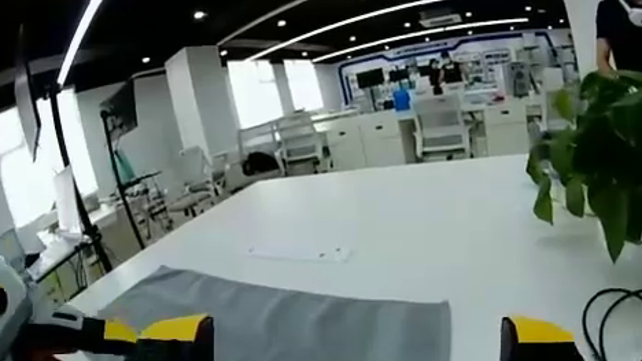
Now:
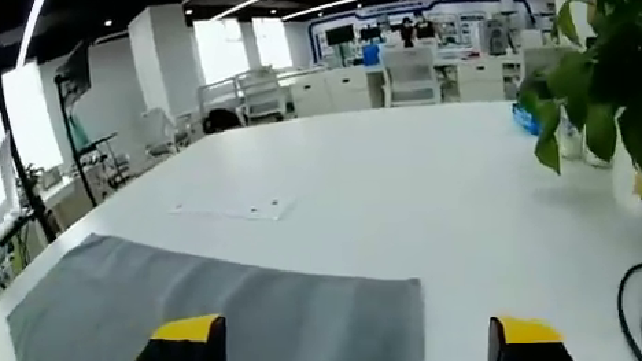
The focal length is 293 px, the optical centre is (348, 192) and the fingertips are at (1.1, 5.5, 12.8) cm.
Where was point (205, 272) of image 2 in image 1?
[292, 301]
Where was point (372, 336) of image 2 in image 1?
[416, 341]
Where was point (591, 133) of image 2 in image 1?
[570, 198]
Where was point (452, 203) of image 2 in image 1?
[472, 250]
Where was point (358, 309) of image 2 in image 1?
[408, 323]
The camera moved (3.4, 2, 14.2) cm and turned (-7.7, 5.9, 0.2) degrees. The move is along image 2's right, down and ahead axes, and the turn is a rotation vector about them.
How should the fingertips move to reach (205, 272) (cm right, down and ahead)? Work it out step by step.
In image 1: (292, 301)
Lens distortion: too large to triangulate
Depth by eye: about 31.6 cm
Right of the camera: about -17.4 cm
Down from the camera: about 9.8 cm
Offset = (right, down, depth) - fingertips = (-17.4, 9.8, 31.6) - (1.1, 5.5, 12.8) = (-18.5, 4.3, 18.8) cm
Between the fingers? no
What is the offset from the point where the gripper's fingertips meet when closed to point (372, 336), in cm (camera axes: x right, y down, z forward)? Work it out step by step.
In image 1: (416, 341)
Lens distortion: too large to triangulate
Depth by eye: about 20.9 cm
Right of the camera: about 1.9 cm
Down from the camera: about 11.3 cm
Offset = (right, down, depth) - fingertips = (1.9, 11.3, 20.9) - (1.1, 5.5, 12.8) = (0.8, 5.8, 8.1) cm
Between the fingers? no
